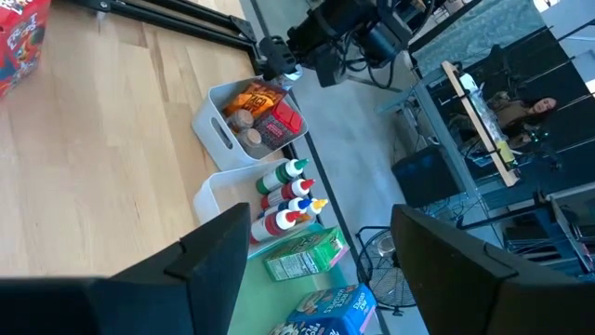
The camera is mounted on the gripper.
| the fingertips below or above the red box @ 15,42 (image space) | below |
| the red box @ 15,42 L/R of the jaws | left |
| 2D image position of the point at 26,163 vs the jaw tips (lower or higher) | higher |
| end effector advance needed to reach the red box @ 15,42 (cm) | 22.9 |
